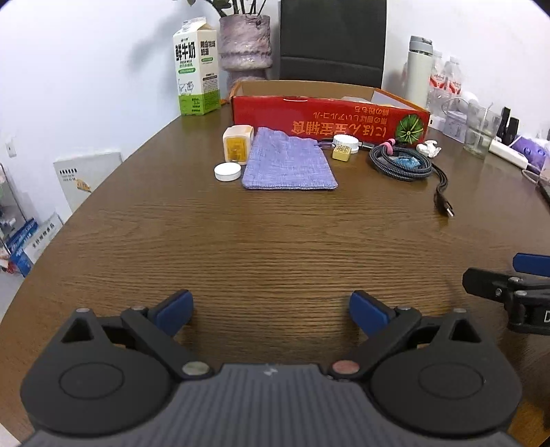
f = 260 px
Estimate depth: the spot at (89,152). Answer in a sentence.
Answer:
From the lens, the spot at (89,152) is about 801 millimetres away.
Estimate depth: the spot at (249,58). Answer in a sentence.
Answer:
From the lens, the spot at (249,58) is about 505 millimetres away.
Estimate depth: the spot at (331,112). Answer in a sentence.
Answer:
From the lens, the spot at (331,112) is about 347 millimetres away.
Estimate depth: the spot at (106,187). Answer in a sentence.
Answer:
From the lens, the spot at (106,187) is about 283 millimetres away.
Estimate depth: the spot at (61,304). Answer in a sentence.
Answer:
From the lens, the spot at (61,304) is about 146 millimetres away.
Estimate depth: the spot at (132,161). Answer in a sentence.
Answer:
From the lens, the spot at (132,161) is about 342 millimetres away.
